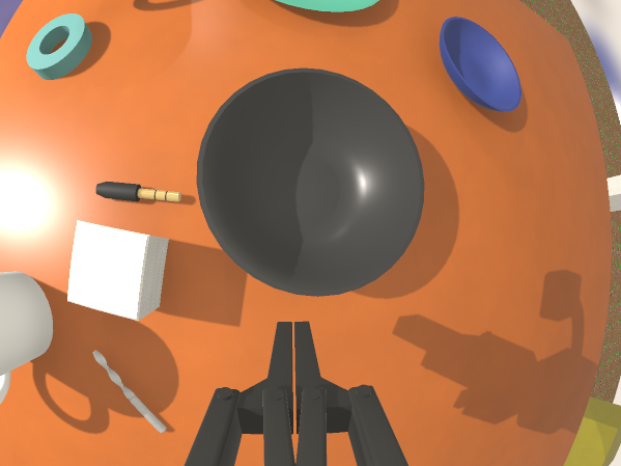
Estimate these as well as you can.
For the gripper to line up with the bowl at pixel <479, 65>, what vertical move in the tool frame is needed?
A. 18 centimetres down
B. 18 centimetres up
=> B.
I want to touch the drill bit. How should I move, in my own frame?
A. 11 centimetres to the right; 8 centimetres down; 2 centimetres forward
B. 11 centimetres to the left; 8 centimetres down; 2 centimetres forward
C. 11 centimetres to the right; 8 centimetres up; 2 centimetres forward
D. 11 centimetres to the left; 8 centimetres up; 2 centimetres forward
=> B.
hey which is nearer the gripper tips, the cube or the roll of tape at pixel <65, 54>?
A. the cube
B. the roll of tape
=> A.
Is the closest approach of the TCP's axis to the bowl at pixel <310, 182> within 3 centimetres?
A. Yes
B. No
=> B.
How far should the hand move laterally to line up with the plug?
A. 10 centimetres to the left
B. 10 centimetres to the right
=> A.
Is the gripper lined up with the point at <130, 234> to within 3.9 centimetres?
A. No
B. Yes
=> A.
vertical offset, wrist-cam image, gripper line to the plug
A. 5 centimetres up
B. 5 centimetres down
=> A.
